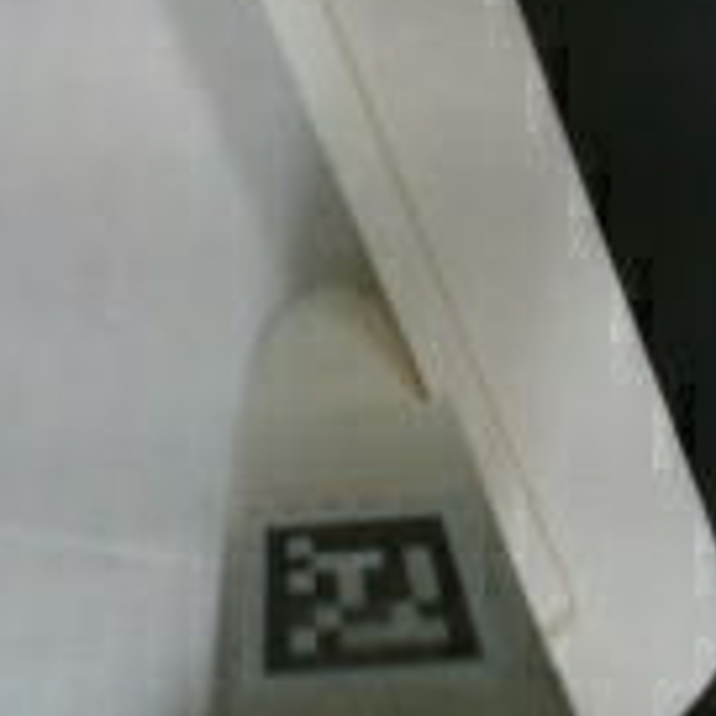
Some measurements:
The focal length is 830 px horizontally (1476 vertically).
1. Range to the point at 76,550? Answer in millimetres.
149 millimetres.
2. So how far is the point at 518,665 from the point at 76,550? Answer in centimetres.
10.1 centimetres.
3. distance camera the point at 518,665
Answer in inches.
2.8 inches.
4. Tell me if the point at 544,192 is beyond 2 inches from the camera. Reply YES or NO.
YES.
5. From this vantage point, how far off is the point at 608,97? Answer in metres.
0.145 metres.
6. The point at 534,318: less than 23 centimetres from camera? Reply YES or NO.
YES.
